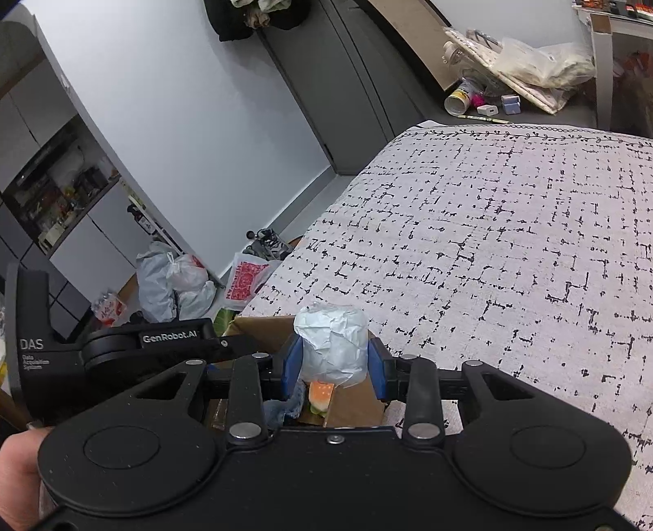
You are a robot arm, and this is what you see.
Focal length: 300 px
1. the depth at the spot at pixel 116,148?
91.3 centimeters
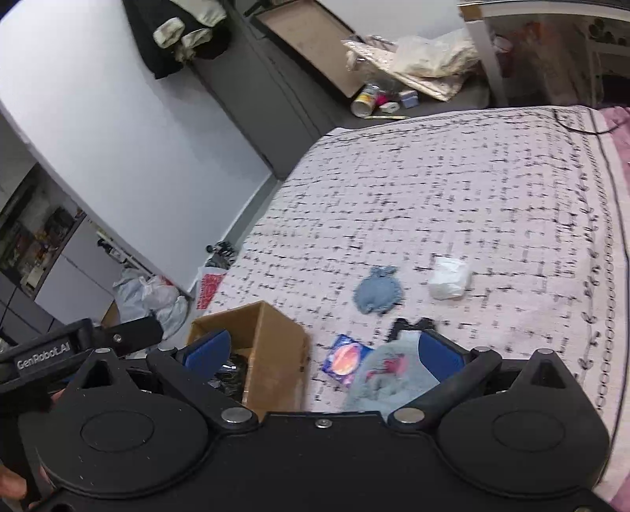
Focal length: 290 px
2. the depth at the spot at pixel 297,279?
47.1 centimeters
